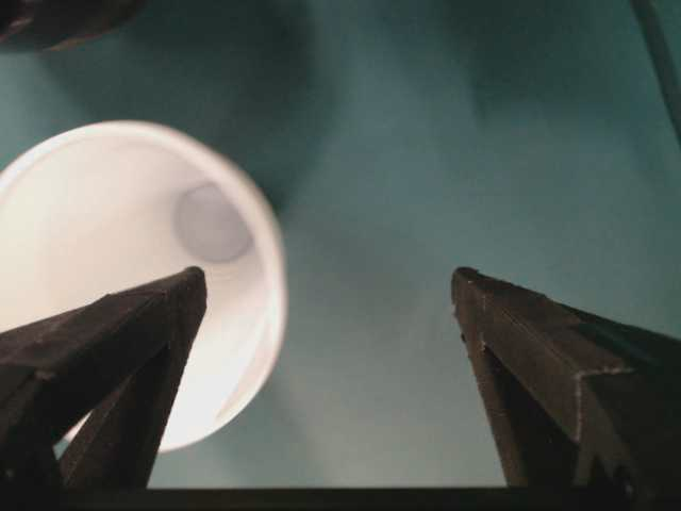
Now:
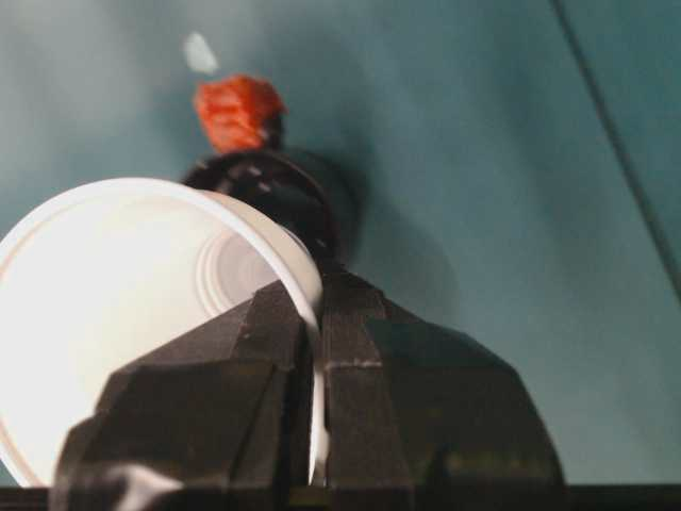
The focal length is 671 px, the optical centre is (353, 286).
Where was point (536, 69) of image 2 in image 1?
out of view
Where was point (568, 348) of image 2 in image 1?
[489, 119]
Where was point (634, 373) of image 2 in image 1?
[586, 152]
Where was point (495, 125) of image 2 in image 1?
out of view
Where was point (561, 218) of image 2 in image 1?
out of view
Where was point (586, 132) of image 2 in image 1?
out of view
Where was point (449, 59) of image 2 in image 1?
out of view
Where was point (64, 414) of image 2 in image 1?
out of view
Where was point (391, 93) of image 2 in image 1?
out of view
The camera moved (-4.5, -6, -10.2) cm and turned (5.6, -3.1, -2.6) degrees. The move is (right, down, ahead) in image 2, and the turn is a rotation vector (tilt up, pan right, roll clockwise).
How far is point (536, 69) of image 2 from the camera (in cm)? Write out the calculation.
Same point in image 1: out of view, so can't triangulate
Depth ≈ 29.1 cm
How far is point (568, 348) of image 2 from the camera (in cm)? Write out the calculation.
Same point in image 1: (489, 119)
Lens distortion: small
Corrected for the turn = (489, 119) rotated by (-5.6, 3.1, 2.6) degrees = (530, 193)
Disparity in y = 193 - 348 = -155 px
Pixels from centre = 193 - 286 = -93 px
Depth = (focal length · move down - pixels from centre · move ahead) / disparity = (671 · (-6) - (-93) · (-10.2)) / (-155) = (-4026 - 948.6) / (-155) = -4974.6 / (-155) = 32.1 cm
